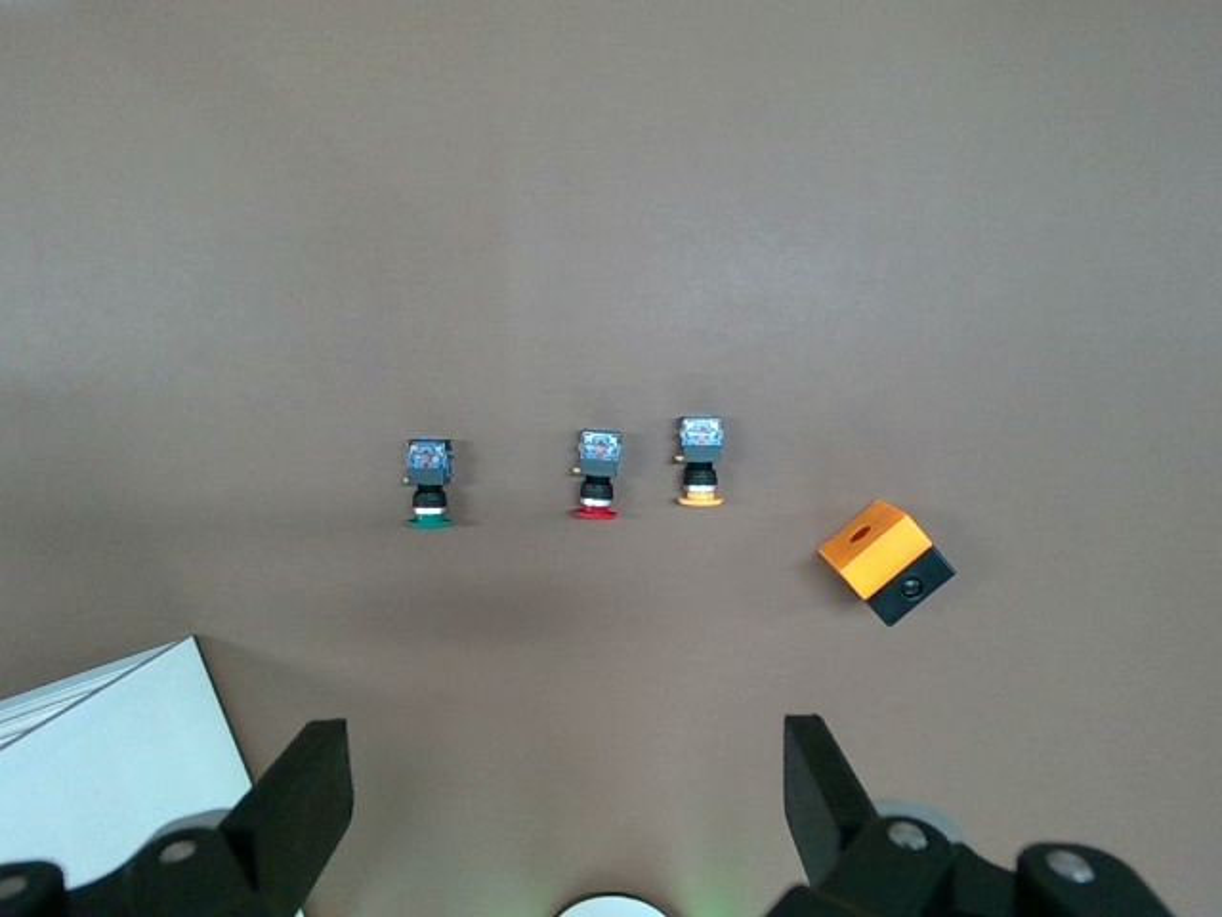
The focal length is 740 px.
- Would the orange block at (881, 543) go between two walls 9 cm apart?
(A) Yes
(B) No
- A
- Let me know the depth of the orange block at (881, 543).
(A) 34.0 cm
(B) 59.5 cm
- B
